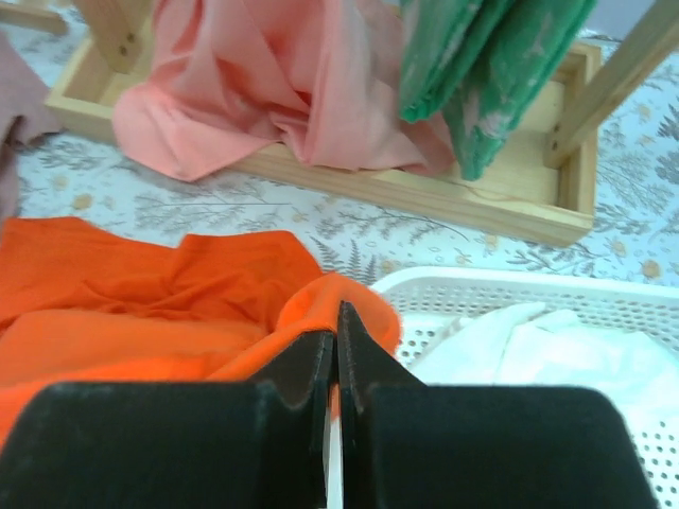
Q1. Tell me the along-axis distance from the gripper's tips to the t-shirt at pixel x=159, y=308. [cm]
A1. That'd be 13.7 cm.

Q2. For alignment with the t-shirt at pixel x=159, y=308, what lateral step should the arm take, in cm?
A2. 17.1 cm to the left, approximately.

